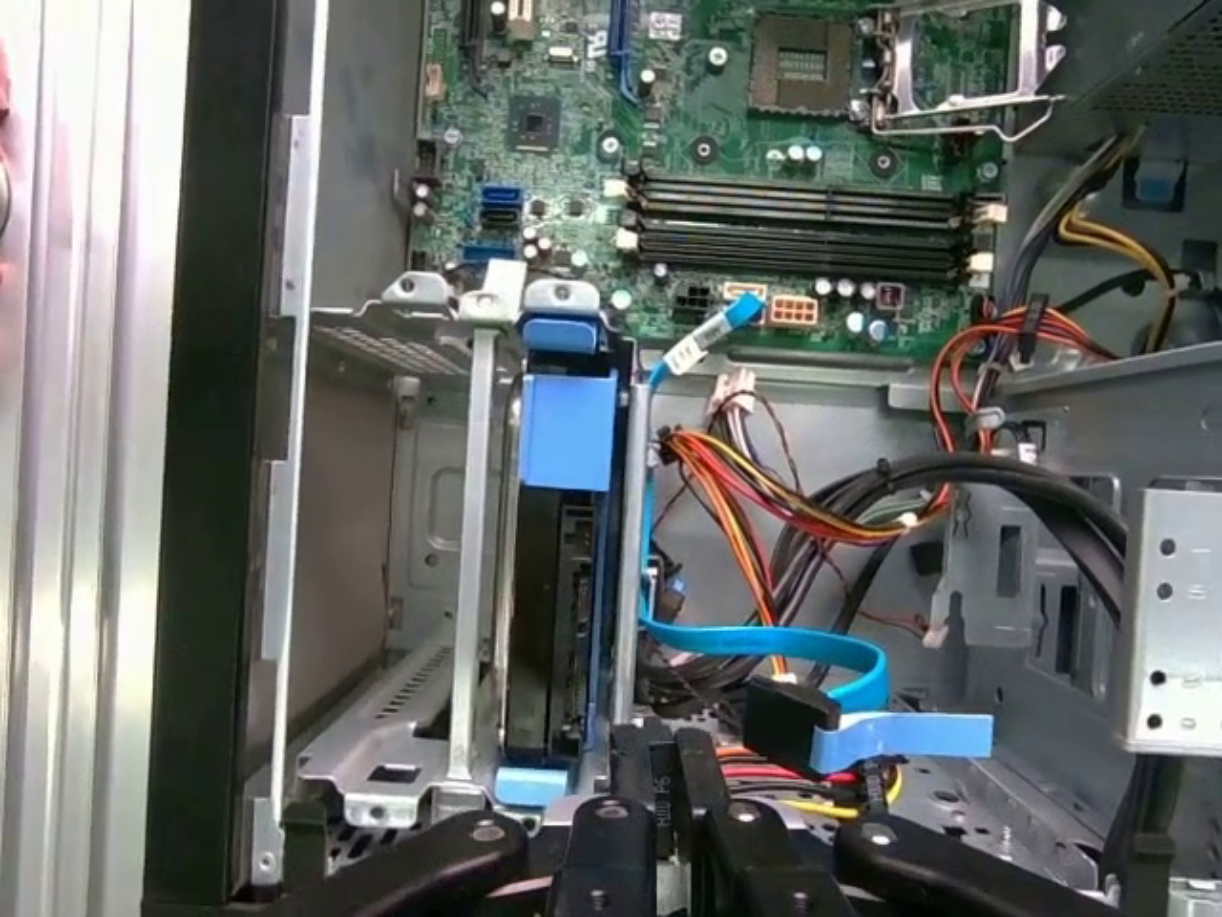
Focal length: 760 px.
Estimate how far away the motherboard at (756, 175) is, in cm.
31.4
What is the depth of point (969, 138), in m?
0.30
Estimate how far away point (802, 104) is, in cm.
31.0
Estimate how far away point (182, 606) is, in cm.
16.0
